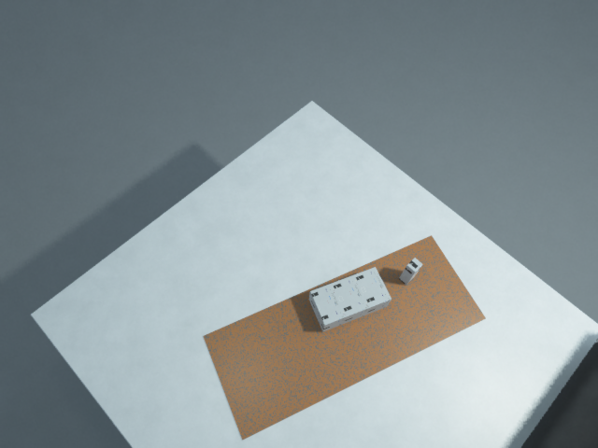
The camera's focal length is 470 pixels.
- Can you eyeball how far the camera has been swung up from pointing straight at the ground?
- 27 degrees
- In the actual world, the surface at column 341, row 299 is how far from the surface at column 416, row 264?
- 194 mm
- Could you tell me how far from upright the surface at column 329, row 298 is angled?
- 90 degrees
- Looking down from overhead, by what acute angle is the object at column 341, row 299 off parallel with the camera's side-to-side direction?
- 22 degrees
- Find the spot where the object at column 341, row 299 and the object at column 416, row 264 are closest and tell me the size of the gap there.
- 61 mm
